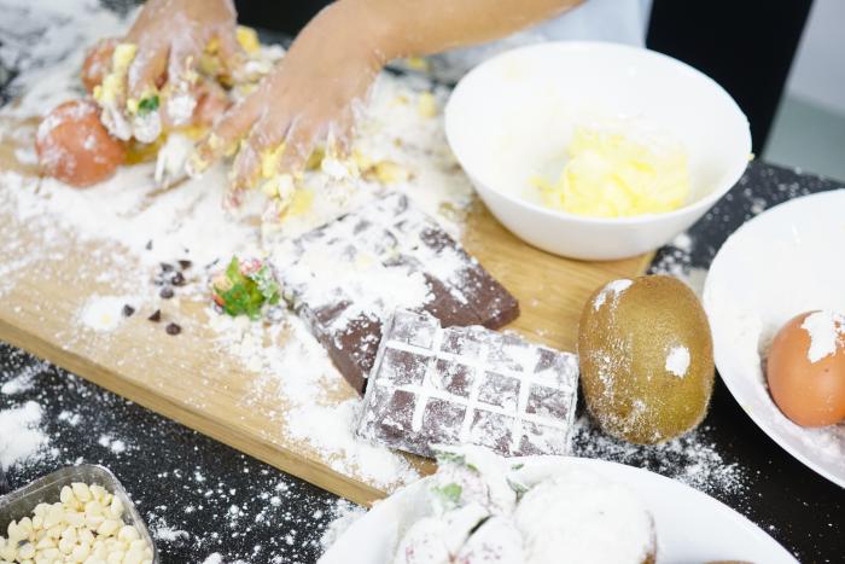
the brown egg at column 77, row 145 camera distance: 66.0 centimeters.
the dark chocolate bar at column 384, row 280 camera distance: 60.6 centimeters.
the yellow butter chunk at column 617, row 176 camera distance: 61.1 centimeters.
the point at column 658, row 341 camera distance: 53.7 centimeters.
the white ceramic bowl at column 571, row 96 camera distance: 68.9 centimeters.
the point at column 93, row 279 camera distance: 63.0 centimeters.
